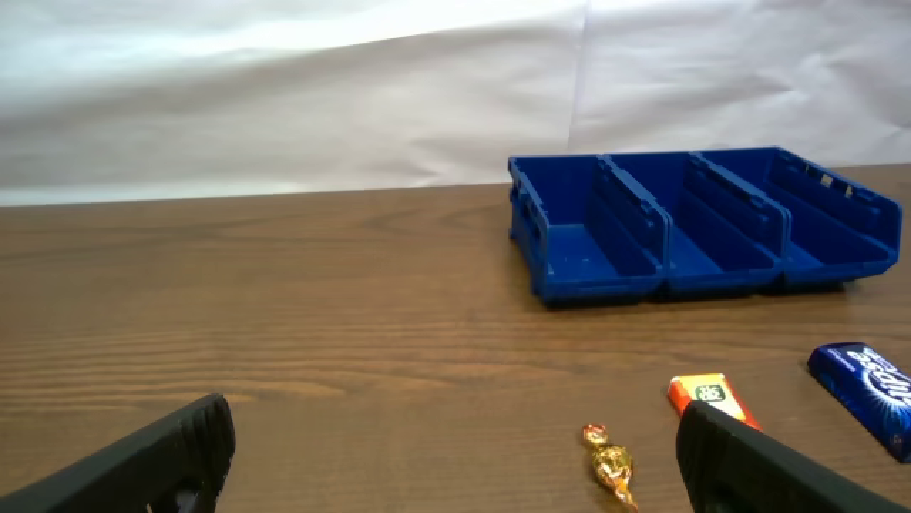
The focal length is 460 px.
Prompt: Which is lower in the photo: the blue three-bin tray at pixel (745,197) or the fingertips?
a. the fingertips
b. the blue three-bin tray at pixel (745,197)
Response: a.

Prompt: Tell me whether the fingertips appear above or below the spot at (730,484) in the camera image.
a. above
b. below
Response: a.

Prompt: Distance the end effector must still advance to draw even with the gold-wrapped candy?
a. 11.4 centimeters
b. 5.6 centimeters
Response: a.

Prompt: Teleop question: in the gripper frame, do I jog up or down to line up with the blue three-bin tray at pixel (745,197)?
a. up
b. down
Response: b.

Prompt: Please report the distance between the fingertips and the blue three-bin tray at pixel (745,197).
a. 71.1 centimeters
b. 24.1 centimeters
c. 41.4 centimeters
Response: c.

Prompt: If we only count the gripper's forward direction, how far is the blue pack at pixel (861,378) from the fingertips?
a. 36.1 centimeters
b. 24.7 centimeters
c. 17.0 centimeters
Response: c.

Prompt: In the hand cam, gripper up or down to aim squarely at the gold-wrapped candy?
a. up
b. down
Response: b.

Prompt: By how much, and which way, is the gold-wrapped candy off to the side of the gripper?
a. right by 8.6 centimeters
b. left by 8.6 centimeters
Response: a.

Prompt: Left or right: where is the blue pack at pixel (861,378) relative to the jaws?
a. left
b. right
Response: b.

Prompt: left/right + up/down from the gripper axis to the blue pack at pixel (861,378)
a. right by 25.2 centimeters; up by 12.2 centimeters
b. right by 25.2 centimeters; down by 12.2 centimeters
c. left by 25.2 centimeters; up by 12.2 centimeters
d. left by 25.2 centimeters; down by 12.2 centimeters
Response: b.

